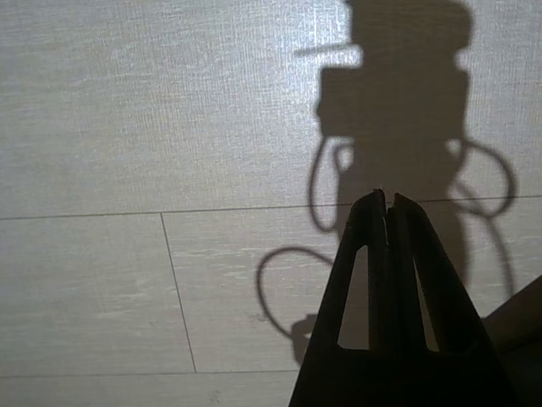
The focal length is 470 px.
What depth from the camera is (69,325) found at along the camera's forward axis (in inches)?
21.83

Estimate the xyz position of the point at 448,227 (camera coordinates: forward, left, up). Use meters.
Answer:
(0.442, -0.175, -0.023)

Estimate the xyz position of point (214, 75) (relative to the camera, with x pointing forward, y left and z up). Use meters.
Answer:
(0.433, 0.047, 0.112)

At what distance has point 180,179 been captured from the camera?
471mm

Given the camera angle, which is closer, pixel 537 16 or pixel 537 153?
pixel 537 16

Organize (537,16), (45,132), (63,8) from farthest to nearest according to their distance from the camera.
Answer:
1. (45,132)
2. (63,8)
3. (537,16)

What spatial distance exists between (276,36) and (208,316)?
0.971ft

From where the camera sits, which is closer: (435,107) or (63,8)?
(435,107)

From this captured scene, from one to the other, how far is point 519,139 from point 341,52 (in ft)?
0.588

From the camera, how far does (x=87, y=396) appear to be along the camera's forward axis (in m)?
0.588

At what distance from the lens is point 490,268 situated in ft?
1.470

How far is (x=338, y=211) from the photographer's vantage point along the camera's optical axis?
455 mm

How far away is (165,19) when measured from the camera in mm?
424

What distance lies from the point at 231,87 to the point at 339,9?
0.115 meters

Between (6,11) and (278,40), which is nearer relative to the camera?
(278,40)

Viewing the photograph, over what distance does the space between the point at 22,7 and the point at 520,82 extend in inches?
17.07

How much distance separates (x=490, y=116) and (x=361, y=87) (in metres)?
0.119

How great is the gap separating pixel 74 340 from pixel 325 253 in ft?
1.008

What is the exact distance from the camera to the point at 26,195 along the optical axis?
0.506m

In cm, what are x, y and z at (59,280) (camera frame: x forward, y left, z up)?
(53.5, 22.2, -8.4)

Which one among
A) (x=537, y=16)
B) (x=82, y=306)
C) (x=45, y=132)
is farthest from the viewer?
(x=82, y=306)

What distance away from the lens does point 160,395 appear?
570 mm

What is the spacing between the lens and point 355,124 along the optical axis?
1.394ft
